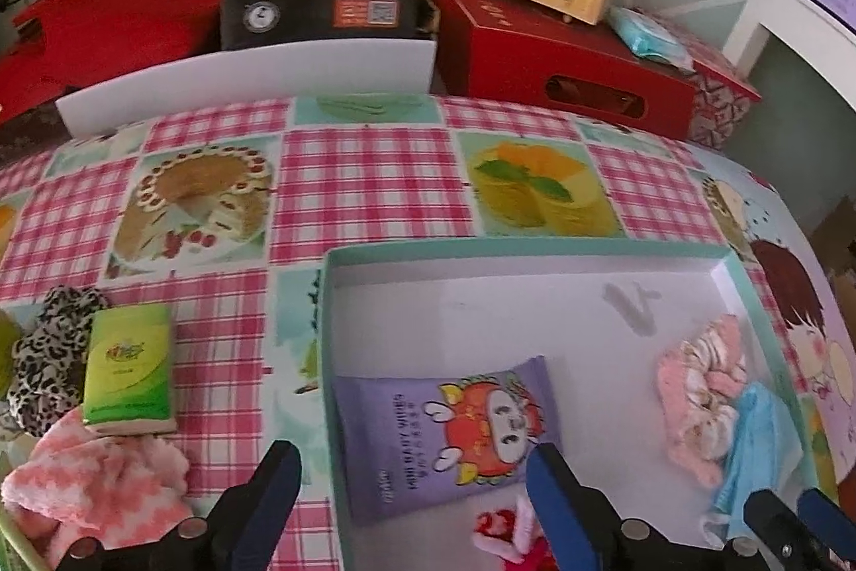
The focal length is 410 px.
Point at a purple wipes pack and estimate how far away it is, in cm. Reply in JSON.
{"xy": [446, 436], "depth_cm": 16.9}
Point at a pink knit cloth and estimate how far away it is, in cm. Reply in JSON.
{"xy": [98, 485], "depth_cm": 12.7}
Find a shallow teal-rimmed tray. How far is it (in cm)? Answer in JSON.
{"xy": [328, 369], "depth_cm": 17.1}
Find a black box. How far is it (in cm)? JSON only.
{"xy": [324, 15], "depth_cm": 27.4}
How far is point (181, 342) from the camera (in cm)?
19.5
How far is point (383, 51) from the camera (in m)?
0.304
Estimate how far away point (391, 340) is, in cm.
20.3
